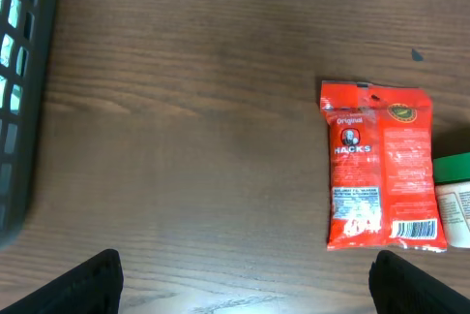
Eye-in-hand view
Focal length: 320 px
Question: To find the glossy red foil pouch in a copy of this photo rotated 180 degrees, should you look on the left or right?
Answer: left

Question: Which is nearer to bumping into the top border of the picture: the black-and-white barcode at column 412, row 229 or the glossy red foil pouch?
Answer: the glossy red foil pouch

Question: Measuring the glossy red foil pouch's sideways offset from the gripper along the camera's left-to-right axis, is it positive or negative?
Answer: positive

Question: A stop to keep the black-and-white barcode from being dragged toward the gripper should go on which side of the black-and-white barcode, right or left, in the camera's view?
Answer: left

Question: Suppose a haze effect is added that grows stronger toward the top of the picture; which of the glossy red foil pouch or the black-and-white barcode looks hazier?
Answer: the glossy red foil pouch

